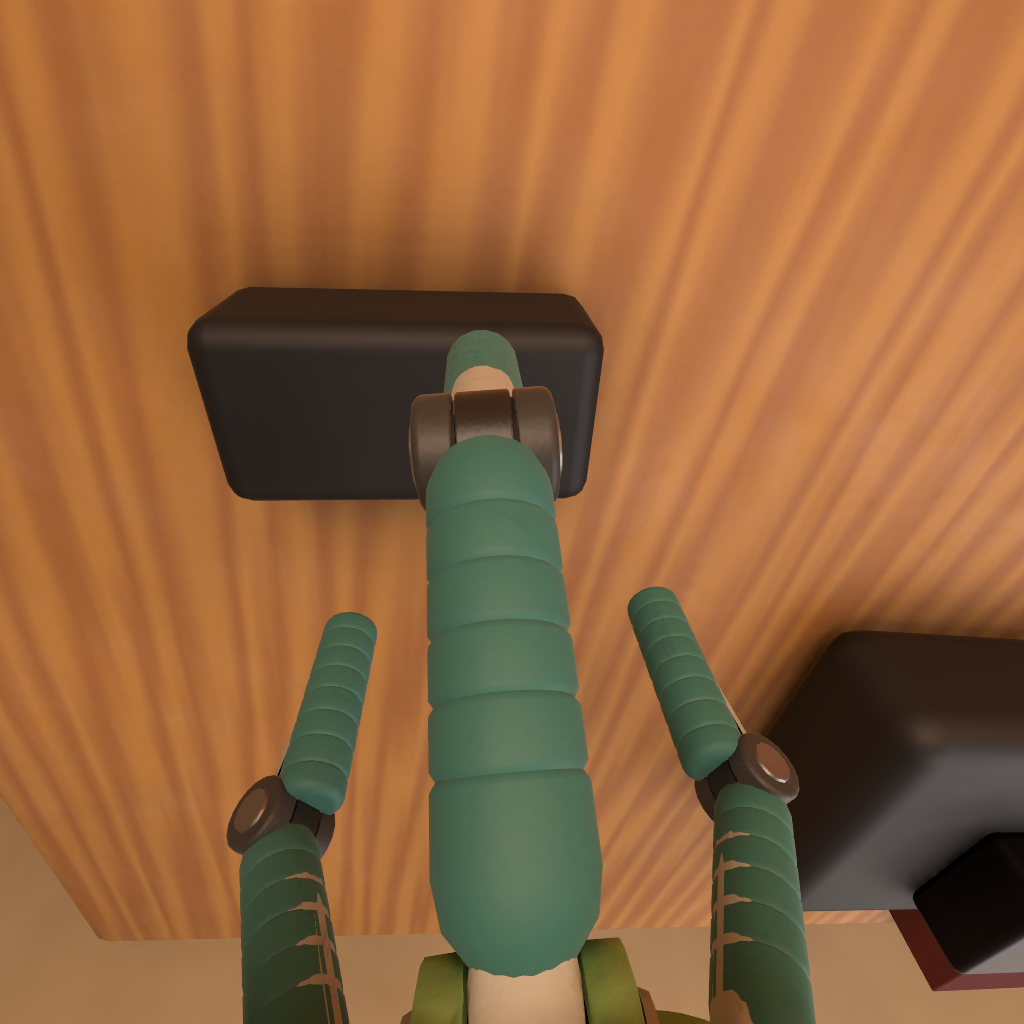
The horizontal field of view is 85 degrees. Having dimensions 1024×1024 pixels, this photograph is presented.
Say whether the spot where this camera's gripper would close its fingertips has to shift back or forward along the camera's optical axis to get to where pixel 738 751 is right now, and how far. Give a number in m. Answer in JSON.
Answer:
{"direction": "back", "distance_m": 0.023}

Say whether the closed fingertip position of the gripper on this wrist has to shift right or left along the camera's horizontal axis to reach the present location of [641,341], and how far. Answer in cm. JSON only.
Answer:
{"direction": "right", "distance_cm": 5.2}

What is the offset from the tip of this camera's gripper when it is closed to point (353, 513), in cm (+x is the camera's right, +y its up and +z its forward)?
(-6.7, 1.2, 11.2)

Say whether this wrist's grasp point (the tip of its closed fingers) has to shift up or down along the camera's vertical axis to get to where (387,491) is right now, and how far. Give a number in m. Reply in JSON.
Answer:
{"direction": "up", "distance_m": 0.019}

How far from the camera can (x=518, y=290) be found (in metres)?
0.20

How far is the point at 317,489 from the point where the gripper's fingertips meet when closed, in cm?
7.8

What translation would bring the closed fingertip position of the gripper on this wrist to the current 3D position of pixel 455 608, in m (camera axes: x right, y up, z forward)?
(-0.002, 0.004, -0.084)

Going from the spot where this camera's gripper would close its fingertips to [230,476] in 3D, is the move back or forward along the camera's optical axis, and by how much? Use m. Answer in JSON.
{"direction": "forward", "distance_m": 0.042}

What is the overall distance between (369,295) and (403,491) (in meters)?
0.06

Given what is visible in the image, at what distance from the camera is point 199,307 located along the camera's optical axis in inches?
7.53

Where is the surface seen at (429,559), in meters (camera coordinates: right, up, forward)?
(-0.008, -0.005, 0.054)

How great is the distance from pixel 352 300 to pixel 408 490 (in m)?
0.06

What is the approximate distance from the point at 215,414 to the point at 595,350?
0.370 feet

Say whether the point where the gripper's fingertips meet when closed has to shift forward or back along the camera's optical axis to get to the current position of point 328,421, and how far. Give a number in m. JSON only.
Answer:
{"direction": "forward", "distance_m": 0.033}

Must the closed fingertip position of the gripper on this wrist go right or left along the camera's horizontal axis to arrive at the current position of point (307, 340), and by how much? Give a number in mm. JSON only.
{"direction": "left", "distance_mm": 53}

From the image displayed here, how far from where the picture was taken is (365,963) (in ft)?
4.38

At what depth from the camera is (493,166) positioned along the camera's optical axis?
174 mm

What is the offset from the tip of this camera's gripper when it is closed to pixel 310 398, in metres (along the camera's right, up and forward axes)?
(-0.055, 0.045, 0.028)

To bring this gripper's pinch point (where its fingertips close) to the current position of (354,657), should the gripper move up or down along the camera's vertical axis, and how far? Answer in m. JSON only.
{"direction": "down", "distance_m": 0.023}

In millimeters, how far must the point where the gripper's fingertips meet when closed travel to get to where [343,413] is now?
70
